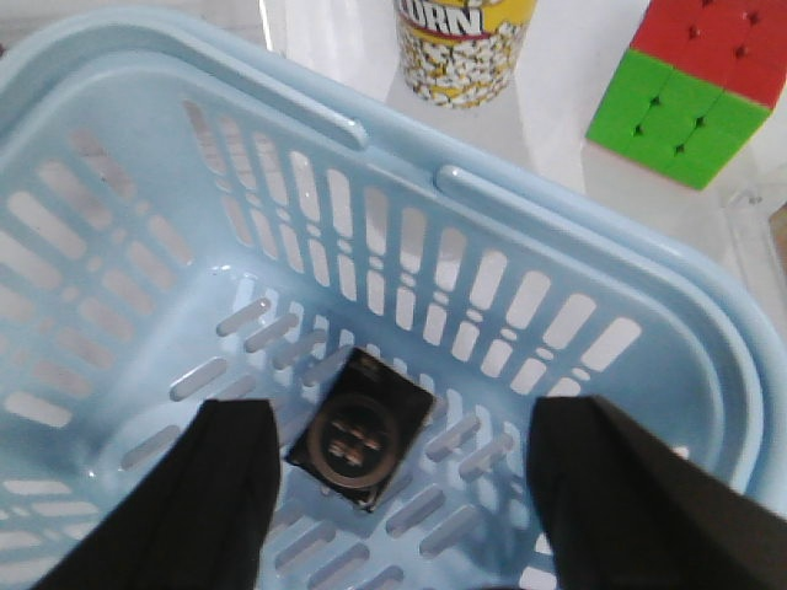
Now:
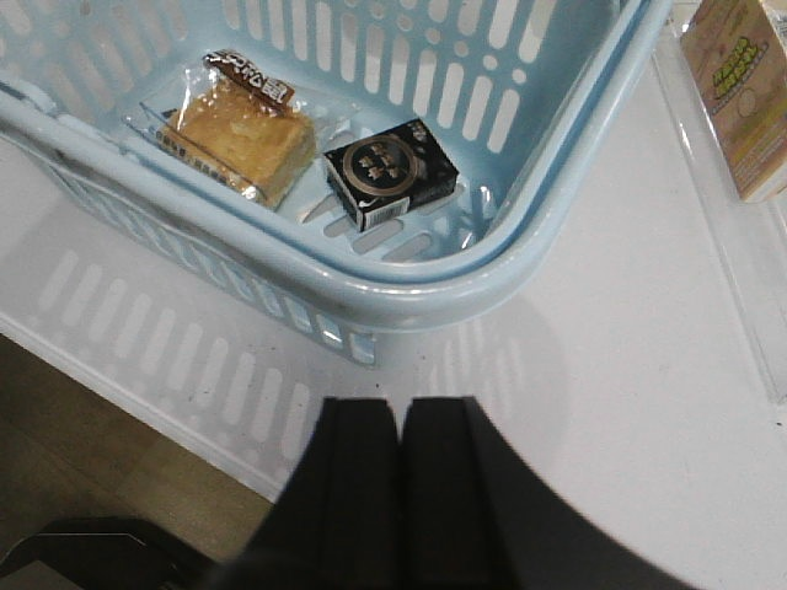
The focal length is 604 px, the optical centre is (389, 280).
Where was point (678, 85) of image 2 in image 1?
[767, 282]
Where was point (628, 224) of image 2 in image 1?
hidden
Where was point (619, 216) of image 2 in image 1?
hidden
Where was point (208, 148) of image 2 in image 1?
hidden
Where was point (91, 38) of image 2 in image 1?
[79, 319]
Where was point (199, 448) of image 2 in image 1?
out of view
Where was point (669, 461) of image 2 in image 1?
out of view
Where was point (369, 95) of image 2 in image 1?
[401, 326]
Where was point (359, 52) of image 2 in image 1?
[388, 296]
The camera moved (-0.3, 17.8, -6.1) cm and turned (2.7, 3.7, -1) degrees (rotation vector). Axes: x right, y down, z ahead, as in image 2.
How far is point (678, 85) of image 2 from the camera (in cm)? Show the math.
In image 1: (767, 282)
Lens distortion: small
Without the rotation = (767, 282) rotated by (-2.7, -3.7, 1) degrees = (715, 316)
Parallax in y = 316 - 85 = 231 px
Pixels from centre = 316 - 280 = 36 px
Depth = (focal length * move down - pixels from centre * move ahead) / parallax = (604 * 17.8 - 36 * (-6.1)) / 231 = (10751.2 - (-219.6)) / 231 = 10970.8 / 231 = 47.5 cm
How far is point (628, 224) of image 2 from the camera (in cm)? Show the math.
In image 1: hidden, so can't triangulate
Depth by eye ~ 42.5 cm
